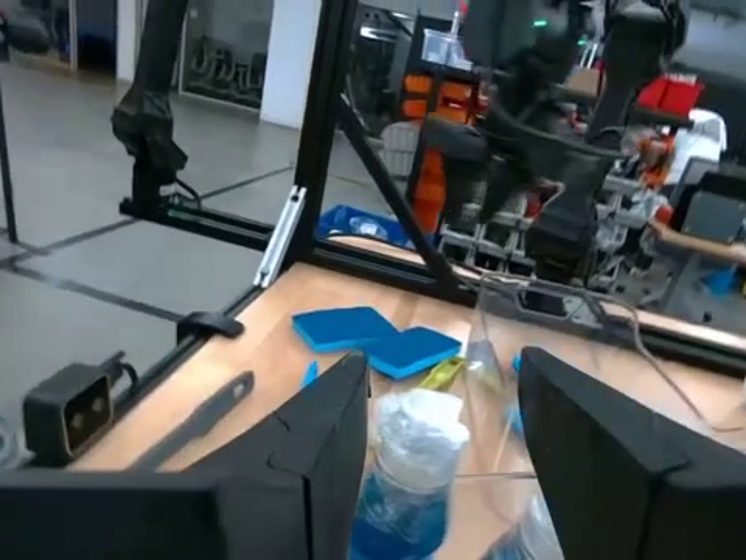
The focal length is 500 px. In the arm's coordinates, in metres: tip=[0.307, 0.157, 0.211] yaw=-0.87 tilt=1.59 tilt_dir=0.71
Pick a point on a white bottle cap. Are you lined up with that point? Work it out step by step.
White bottle cap: at (420, 423)
Spot straight below the gripper: below the image
Gap right in the image ≈ 0.009 m
Gap up in the image ≈ 0.054 m
Image right, in the arm's axes = (cos(yaw), sin(yaw)) = (cos(-0.87), sin(-0.87)) = (0.645, -0.764)
Image up, in the arm's axes = (-sin(yaw), cos(yaw)) = (0.764, 0.645)
Move = gap right × image right + gap up × image up = 0.009 × (0.645, -0.764) + 0.054 × (0.764, 0.645) = (0.047, 0.028) m
New position = tip + move = (0.307, 0.157) + (0.047, 0.028) = (0.354, 0.185) m
Distance to move = √(0.047² + 0.028²) = 0.055 m
Lined up (within 0.02 m)? 0.055 ≥ 0.02, so no
